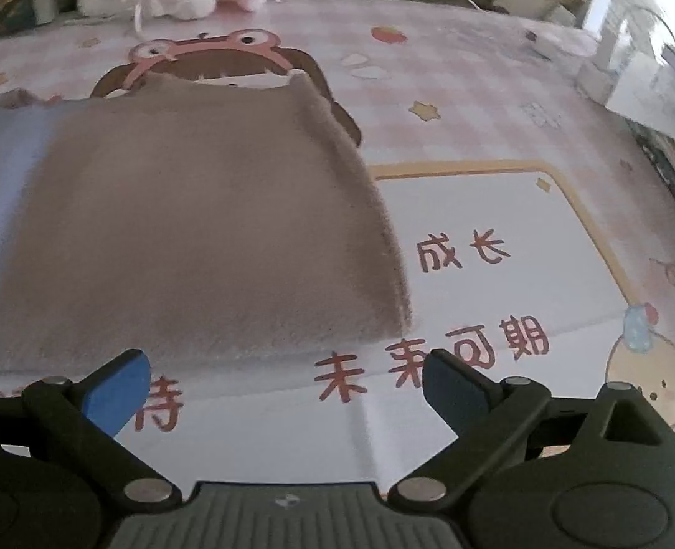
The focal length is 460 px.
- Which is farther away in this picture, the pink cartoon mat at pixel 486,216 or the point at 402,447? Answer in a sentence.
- Between the pink cartoon mat at pixel 486,216 and the point at 402,447, the more distant from the lens is the pink cartoon mat at pixel 486,216.
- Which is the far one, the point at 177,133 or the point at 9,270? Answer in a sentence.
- Of the pair the point at 177,133 and the point at 9,270, the one farther out is the point at 177,133.
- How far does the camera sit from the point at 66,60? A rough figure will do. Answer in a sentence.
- Measured from the camera, the point at 66,60 is 14 inches away.
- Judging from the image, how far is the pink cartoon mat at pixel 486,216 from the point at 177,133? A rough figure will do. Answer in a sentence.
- The direct distance between the pink cartoon mat at pixel 486,216 and the point at 177,133 works out to 8 inches.
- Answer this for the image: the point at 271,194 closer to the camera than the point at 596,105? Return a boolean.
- true
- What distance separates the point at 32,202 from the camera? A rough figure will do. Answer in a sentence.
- The point at 32,202 lies at roughly 9 inches from the camera.
